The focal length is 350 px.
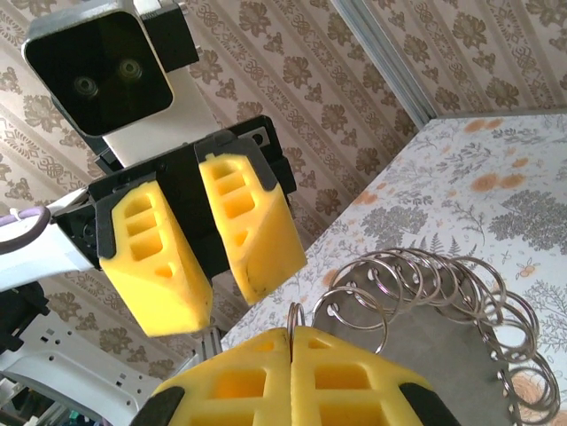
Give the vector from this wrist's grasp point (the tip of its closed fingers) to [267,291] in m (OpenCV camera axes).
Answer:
(-0.007, -0.011, 0.016)

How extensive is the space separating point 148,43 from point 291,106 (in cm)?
66.2

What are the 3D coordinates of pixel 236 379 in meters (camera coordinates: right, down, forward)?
(-0.010, 0.035, 0.072)

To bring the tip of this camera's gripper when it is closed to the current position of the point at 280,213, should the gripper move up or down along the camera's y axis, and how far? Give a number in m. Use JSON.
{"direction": "up", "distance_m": 0.035}

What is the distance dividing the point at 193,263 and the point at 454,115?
0.808 metres

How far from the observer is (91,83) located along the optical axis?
13.5 centimetres

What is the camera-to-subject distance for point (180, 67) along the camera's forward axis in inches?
5.84

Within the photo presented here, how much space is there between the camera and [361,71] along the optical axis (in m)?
0.797

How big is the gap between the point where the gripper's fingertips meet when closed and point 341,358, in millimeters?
23

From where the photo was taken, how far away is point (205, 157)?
14.6cm

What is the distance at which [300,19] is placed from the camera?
0.734 metres

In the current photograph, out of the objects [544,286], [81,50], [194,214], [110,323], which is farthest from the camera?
[110,323]

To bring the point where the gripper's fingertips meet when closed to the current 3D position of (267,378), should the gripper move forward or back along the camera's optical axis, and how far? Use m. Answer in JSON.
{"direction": "back", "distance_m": 0.025}

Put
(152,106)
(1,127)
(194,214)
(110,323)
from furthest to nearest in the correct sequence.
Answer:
1. (110,323)
2. (1,127)
3. (194,214)
4. (152,106)

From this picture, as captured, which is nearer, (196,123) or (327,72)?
(196,123)

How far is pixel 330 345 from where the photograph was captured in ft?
0.260

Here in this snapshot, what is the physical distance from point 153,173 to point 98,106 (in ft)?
0.113

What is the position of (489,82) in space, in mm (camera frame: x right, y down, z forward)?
(384, -246, 646)

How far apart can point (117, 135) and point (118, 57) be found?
1.50 inches

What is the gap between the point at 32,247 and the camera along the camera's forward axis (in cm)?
28.1

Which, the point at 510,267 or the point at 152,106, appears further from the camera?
the point at 510,267

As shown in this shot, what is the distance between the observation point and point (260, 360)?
73 mm

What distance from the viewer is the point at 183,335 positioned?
32.01 inches

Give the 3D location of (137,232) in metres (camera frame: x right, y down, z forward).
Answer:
(-0.054, 0.007, 0.126)

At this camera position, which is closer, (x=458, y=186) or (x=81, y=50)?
(x=81, y=50)

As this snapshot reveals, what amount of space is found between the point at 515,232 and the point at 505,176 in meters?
0.120

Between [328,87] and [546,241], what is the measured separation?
538 millimetres
